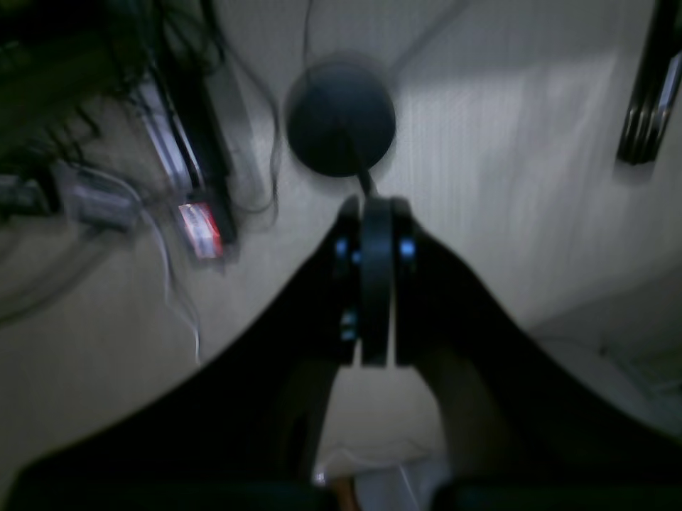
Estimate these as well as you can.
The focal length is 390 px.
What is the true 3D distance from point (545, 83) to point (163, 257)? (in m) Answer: approx. 0.874m
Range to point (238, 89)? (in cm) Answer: approx. 69.5cm
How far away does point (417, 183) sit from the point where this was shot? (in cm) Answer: approx. 84.4cm
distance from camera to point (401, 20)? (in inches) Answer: approx. 25.9in
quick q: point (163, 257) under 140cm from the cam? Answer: yes
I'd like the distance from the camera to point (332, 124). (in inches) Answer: approx. 29.0in
